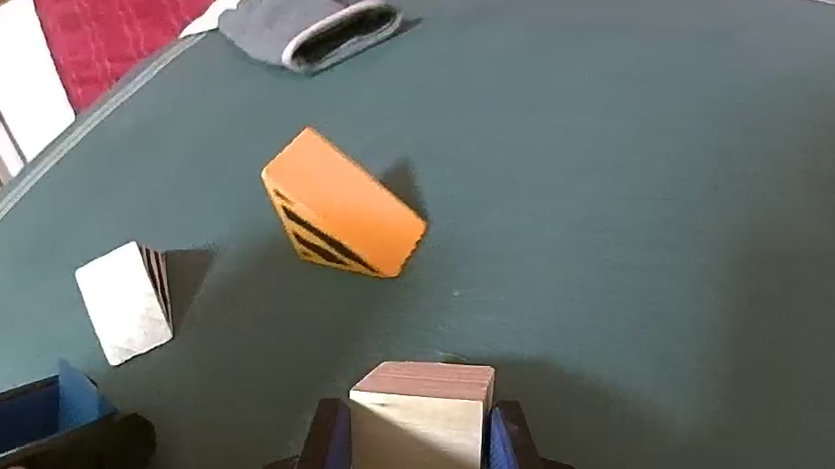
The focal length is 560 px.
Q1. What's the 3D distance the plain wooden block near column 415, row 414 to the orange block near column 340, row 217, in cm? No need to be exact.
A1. 10 cm.

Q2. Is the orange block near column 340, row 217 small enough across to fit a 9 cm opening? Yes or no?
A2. Yes.

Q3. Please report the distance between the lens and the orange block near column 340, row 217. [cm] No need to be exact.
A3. 20 cm.

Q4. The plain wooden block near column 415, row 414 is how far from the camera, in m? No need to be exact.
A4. 0.12 m.

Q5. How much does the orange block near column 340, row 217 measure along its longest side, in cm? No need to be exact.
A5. 6 cm.

